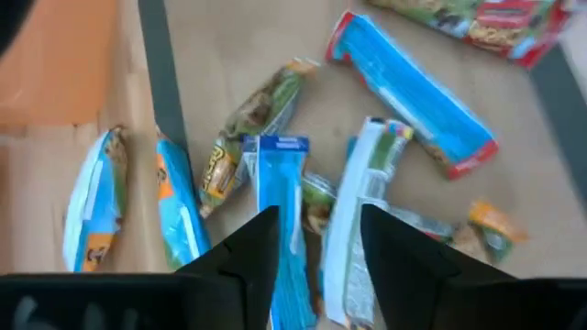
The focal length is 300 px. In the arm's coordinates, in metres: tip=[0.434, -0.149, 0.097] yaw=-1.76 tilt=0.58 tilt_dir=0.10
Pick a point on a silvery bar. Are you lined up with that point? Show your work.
Silvery bar: at (352, 220)
Where the gripper would land: (334, 223)
Offset right in the picture ≈ 0.010 m
Offset up in the picture ≈ 0.002 m
Picture right, in the arm's axes = (cos(yaw), sin(yaw)) = (cos(-1.76), sin(-1.76)) = (-0.188, -0.982)
Picture up, in the arm's axes = (-sin(yaw), cos(yaw)) = (0.982, -0.188)
Move = offset right * picture right + offset up * picture up = 0.010 * (-0.188, -0.982) + 0.002 * (0.982, -0.188) = (0.000, -0.010) m
Target = tip + move = (0.434, -0.149) + (0.000, -0.010) = (0.434, -0.159) m
Length of the move = sqrt(0.000^2 + (-0.010)^2) = 0.010 m
Lined up (within 0.02 m)? 0.010 < 0.02, so yes
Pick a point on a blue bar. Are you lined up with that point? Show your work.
Blue bar: at (279, 198)
Where the gripper would land: (334, 223)
Offset right in the picture ≈ -0.033 m
Offset up in the picture ≈ 0.015 m
Picture right, in the arm's axes = (cos(yaw), sin(yaw)) = (cos(-1.76), sin(-1.76)) = (-0.188, -0.982)
Picture up, in the arm's axes = (-sin(yaw), cos(yaw)) = (0.982, -0.188)
Move = offset right * picture right + offset up * picture up = -0.033 * (-0.188, -0.982) + 0.015 * (0.982, -0.188) = (0.021, 0.030) m
Target = tip + move = (0.434, -0.149) + (0.021, 0.030) = (0.455, -0.119) m
Length of the move = sqrt(0.021^2 + 0.030^2) = 0.037 m
Lined up (within 0.02 m)? 0.037 >= 0.02, so no
